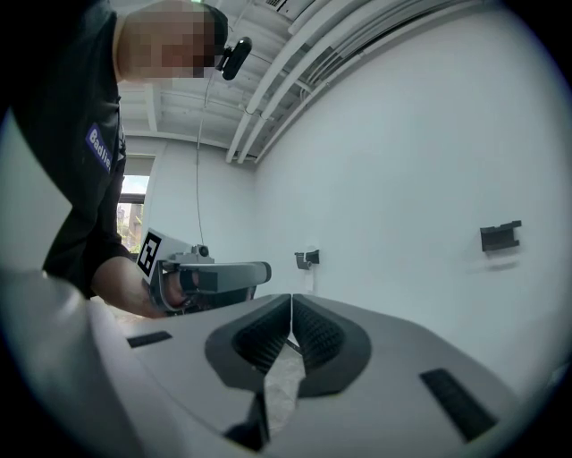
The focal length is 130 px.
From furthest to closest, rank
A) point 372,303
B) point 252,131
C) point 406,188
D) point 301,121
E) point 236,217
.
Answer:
1. point 236,217
2. point 252,131
3. point 301,121
4. point 372,303
5. point 406,188

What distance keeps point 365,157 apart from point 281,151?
1108 mm

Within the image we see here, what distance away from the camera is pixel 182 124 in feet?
4.630

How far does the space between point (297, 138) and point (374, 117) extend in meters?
0.849

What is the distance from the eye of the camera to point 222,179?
74.16 inches

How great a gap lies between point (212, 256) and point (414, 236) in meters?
1.983

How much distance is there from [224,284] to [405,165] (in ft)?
2.957

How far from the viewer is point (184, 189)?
1560 millimetres

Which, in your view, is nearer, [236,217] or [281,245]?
[281,245]

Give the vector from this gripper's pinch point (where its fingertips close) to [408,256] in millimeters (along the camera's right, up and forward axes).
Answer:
(616, -94, 433)

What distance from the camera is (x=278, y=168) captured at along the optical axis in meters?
1.588

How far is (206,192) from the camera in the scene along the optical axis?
1.725 metres

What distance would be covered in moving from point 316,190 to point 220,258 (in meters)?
1.466

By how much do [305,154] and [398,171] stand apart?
0.858 m

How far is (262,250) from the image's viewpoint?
1.832m

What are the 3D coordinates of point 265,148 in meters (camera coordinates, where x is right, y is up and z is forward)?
(-0.333, 1.152, 1.770)

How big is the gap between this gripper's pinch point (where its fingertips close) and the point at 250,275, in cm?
3.6

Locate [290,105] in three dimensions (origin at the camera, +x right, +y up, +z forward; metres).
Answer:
(0.028, 1.683, 1.470)

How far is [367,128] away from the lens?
2.311ft

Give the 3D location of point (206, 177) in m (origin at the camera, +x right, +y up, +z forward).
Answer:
(-1.236, 0.744, 1.753)

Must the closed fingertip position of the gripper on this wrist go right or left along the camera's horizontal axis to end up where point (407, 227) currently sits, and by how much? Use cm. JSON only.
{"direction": "right", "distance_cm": 61.1}

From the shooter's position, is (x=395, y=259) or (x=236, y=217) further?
(x=236, y=217)

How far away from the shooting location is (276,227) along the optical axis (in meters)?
1.552

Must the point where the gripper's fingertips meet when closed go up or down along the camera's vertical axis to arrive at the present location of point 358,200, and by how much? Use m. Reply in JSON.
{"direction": "up", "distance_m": 0.221}

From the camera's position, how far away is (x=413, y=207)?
1.739ft

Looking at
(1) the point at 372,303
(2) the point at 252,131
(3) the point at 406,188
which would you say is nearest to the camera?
(3) the point at 406,188

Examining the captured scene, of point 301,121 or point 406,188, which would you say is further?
point 301,121
